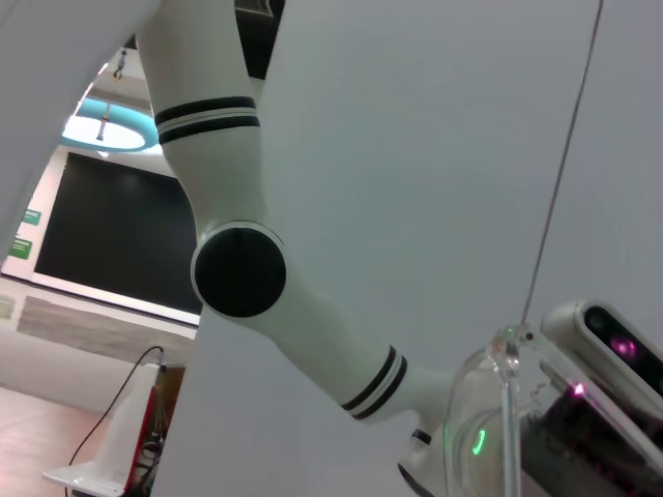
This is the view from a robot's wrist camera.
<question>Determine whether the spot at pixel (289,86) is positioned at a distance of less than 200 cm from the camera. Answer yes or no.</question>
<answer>yes</answer>
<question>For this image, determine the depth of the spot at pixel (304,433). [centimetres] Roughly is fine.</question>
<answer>From the viewpoint of this photo, the spot at pixel (304,433) is 79 cm away.</answer>
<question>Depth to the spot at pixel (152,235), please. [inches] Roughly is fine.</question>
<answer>Relative to the camera, the spot at pixel (152,235) sits at a depth of 197 in.</answer>
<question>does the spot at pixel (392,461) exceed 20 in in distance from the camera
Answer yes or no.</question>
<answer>yes</answer>
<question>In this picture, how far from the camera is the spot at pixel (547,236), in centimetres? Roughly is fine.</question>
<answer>The distance from the camera to the spot at pixel (547,236) is 77 cm.</answer>
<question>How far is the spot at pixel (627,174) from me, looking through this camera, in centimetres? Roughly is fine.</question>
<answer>The range from the camera to the spot at pixel (627,174) is 76 cm.</answer>
